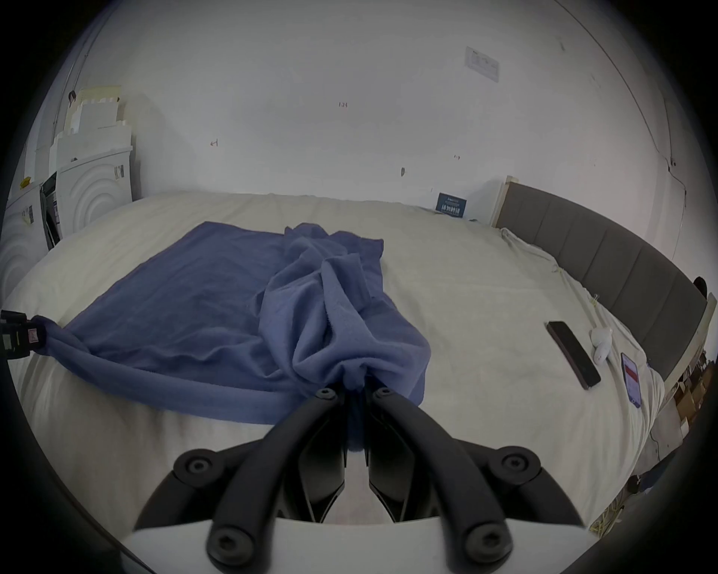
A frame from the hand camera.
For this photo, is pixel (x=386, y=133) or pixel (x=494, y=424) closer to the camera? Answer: pixel (x=494, y=424)
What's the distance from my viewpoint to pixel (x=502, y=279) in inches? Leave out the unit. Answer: 16.7
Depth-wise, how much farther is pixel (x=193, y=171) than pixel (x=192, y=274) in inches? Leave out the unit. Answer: 21.9
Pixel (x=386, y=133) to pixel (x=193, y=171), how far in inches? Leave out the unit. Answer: 40.9
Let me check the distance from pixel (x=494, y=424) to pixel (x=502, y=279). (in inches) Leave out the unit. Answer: 14.6
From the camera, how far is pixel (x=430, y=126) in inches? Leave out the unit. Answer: 32.2
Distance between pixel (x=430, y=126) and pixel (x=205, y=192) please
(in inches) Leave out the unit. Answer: 46.5
